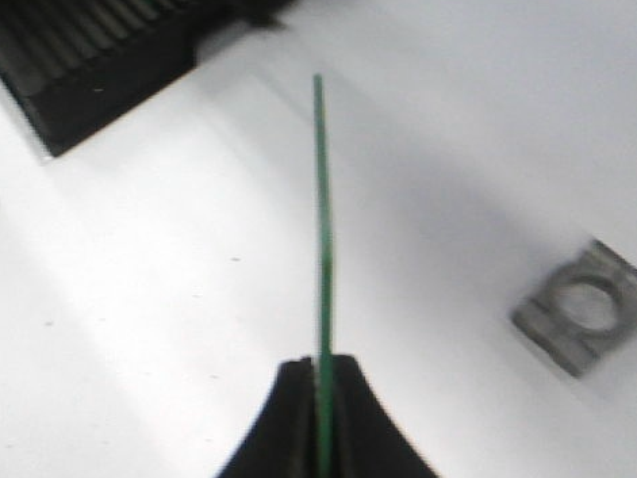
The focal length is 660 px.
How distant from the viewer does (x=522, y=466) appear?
0.886 feet

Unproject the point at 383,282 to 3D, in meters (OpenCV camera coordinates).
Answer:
(0.030, 0.020, 0.310)

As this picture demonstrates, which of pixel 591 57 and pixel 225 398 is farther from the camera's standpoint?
pixel 591 57

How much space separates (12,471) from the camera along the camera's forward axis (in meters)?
0.288

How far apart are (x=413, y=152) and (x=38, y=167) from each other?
0.656 feet

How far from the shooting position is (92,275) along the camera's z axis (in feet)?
1.069

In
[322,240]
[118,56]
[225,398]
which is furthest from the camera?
[118,56]

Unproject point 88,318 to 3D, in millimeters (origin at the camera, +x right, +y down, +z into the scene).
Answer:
(-109, 38, 316)

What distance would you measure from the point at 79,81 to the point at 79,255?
8.9cm

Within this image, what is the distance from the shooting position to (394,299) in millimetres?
306

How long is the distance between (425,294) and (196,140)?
0.148m

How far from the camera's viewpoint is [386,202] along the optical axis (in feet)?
1.078

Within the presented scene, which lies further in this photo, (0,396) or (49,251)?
(49,251)

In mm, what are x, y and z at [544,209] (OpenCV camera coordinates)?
(107, -14, 318)

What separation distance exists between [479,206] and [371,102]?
0.083m

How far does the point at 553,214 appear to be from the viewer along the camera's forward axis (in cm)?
31.7

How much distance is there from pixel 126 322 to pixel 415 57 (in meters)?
0.207

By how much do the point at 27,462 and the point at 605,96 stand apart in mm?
323

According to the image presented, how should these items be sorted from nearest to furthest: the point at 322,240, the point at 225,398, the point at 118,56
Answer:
the point at 225,398 → the point at 322,240 → the point at 118,56

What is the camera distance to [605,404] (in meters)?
0.277

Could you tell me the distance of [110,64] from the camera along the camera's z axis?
13.57 inches

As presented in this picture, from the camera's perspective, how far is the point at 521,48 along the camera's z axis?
362 mm
